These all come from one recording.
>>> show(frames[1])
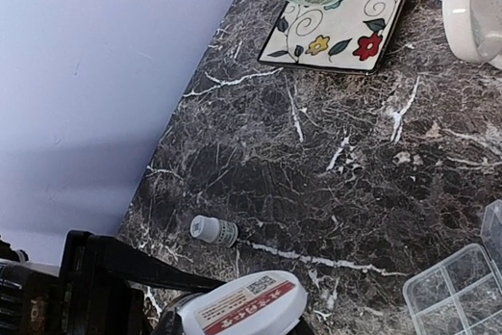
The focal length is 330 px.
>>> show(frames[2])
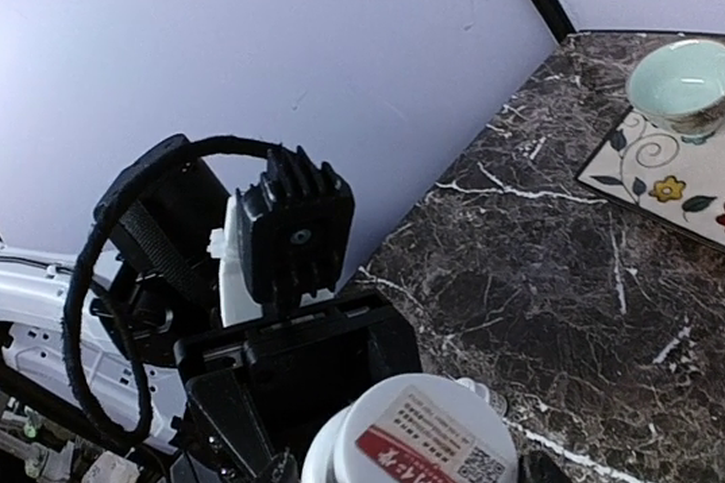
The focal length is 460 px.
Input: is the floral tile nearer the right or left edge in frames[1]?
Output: right
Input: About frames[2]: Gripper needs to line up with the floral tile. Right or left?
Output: right
